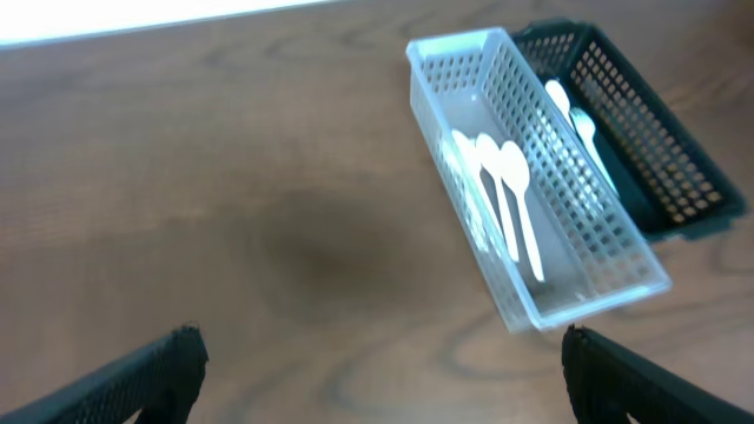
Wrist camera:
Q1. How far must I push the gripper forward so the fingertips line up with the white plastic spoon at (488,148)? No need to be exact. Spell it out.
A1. thirty-nine centimetres

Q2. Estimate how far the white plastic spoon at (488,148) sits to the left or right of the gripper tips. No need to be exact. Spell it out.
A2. thirteen centimetres to the right

